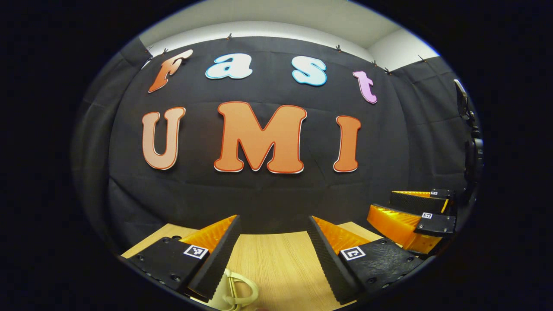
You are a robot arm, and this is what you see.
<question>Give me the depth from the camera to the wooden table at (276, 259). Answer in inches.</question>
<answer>16 in</answer>
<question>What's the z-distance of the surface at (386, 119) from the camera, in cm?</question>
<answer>73 cm</answer>
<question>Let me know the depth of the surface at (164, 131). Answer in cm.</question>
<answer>51 cm</answer>
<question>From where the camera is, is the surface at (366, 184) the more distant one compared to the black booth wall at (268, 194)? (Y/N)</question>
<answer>Y</answer>
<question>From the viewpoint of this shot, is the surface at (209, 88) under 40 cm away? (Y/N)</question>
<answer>N</answer>
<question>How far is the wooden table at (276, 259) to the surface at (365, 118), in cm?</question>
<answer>95 cm</answer>
